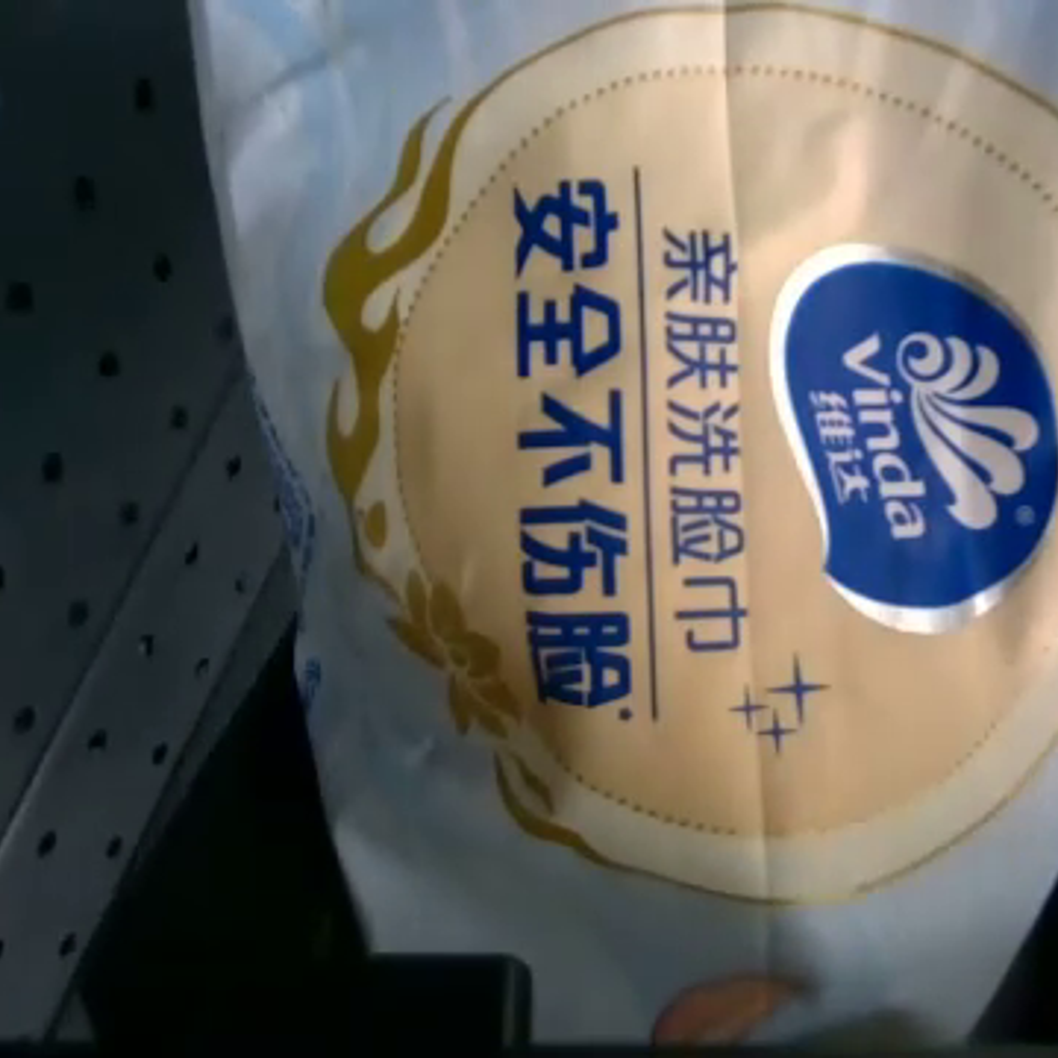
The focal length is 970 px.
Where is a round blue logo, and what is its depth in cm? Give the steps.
Position in the image: (915, 398)
Opposite edges: (800, 465), (1051, 391)
Size in the image = √((1051 − 800)² + (465 − 391)²) = 262 px
Actual size ≈ 1.9 cm
Distance from the camera = focal length × actual size / size in the image = 970 × 1.9 / 262 = 7.0 cm
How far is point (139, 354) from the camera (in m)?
0.210
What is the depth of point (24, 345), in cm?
18.6
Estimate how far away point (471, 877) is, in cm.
8.0
